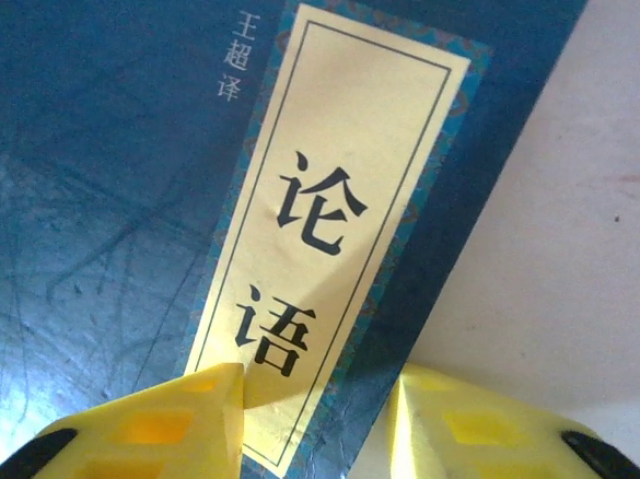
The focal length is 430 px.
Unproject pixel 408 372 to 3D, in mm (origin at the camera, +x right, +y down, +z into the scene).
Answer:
(17, 26, 85)

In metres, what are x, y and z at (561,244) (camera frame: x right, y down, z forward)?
(0.042, 0.001, 0.075)

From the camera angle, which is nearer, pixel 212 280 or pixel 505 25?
pixel 505 25

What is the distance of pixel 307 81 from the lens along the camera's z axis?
75 millimetres

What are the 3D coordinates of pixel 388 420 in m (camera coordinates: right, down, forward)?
(0.015, 0.038, 0.092)

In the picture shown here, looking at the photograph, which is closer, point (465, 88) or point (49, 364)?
point (465, 88)

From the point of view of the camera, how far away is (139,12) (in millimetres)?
82

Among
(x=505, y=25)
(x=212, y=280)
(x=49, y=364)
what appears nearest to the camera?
(x=505, y=25)

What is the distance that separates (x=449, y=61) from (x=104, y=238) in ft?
0.26

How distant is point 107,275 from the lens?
0.323ft

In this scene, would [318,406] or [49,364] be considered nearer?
[318,406]

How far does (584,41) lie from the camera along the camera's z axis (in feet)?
0.22

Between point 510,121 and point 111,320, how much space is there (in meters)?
0.10

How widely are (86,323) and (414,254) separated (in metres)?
0.08

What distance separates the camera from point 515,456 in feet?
0.20

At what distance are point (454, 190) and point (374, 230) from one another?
1.5 cm

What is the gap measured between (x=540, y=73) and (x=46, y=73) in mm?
98

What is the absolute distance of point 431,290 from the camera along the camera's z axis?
79 millimetres

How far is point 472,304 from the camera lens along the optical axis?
0.08 m

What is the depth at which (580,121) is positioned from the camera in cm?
7.0

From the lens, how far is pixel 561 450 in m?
0.06

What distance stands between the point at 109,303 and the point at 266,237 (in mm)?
45

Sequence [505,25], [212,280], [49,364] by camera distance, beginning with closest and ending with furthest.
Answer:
[505,25]
[212,280]
[49,364]
